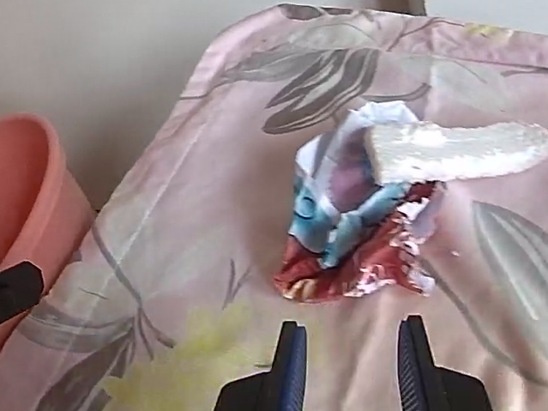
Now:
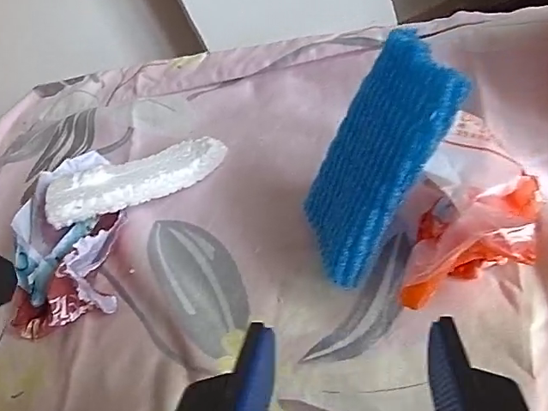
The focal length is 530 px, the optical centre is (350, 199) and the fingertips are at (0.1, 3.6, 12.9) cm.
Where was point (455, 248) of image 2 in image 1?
out of view
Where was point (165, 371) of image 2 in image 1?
[496, 376]
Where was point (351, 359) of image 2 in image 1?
out of view
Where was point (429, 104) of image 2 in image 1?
out of view
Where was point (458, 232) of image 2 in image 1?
out of view
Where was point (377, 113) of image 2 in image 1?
out of view
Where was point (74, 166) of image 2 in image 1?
[381, 113]
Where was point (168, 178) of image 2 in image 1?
[504, 159]
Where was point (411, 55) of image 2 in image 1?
out of view
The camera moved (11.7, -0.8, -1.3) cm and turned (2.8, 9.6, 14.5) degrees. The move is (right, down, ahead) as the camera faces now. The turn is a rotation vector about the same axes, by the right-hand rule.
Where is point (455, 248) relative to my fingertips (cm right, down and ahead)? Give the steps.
In image 1: out of view, so can't triangulate
Estimated depth ≈ 16.8 cm
Right of the camera = (x - centre x) * depth / focal length = (455 - 350) * 16.8 / 530 = 3.3 cm
Down from the camera = (y - centre y) * depth / focal length = (248 - 199) * 16.8 / 530 = 1.6 cm
From the fingertips = (right, down, depth) - fingertips = (3.3, 1.6, 16.8) - (0.1, 3.6, 12.9) = (3.2, -2.0, 3.9) cm
Between the fingers? no
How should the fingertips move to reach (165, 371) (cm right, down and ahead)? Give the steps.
In image 1: (496, 376)
Lens distortion: too large to triangulate
Estimated depth ≈ 20.3 cm
Right of the camera ≈ -7.7 cm
Down from the camera ≈ 7.1 cm
From the fingertips = (right, down, depth) - fingertips = (-7.7, 7.1, 20.3) - (0.1, 3.6, 12.9) = (-7.8, 3.5, 7.4) cm
Between the fingers? no
